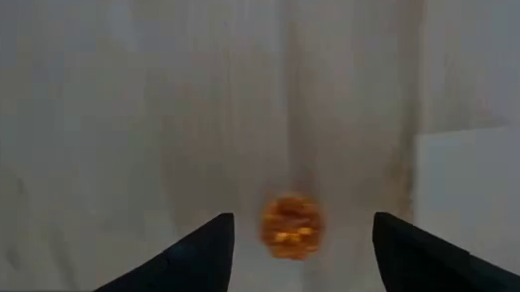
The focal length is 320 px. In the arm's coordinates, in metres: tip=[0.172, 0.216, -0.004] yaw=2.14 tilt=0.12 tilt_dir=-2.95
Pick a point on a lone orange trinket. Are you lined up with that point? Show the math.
Lone orange trinket: at (291, 226)
Spot straight below the gripper: (303, 216)
Offset right in the image ≈ -0.004 m
Offset up in the image ≈ -0.003 m
Image right, in the arm's axes = (cos(yaw), sin(yaw)) = (cos(2.14), sin(2.14)) = (-0.539, 0.842)
Image up, in the arm's axes = (-sin(yaw), cos(yaw)) = (-0.842, -0.539)
Move = offset right × image right + offset up × image up = -0.004 × (-0.539, 0.842) + (-0.003) × (-0.842, -0.539) = (0.005, -0.002) m
Target = tip + move = (0.172, 0.216) + (0.005, -0.002) = (0.177, 0.214) m
Length of the move = √(0.005² + (-0.002)²) = 0.005 m
Lined up (within 0.02 m)? 0.005 < 0.02, so yes
